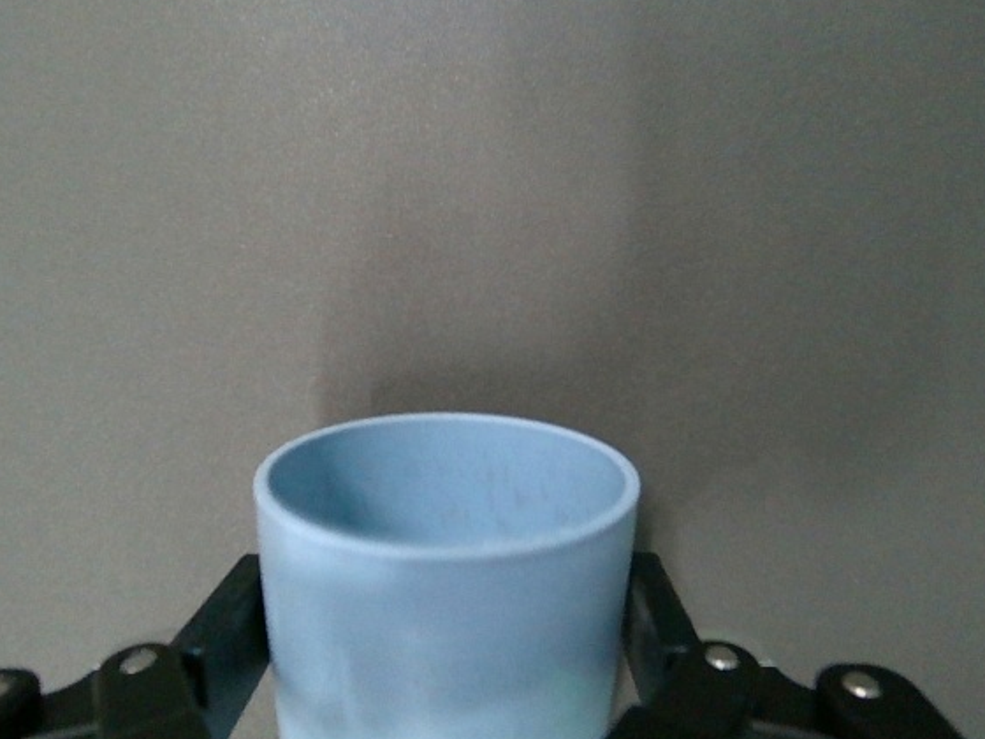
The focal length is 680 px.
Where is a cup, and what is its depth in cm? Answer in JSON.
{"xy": [444, 553], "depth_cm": 11.1}
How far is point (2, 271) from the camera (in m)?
0.193
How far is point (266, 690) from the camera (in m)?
0.187
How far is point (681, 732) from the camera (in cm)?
8.5
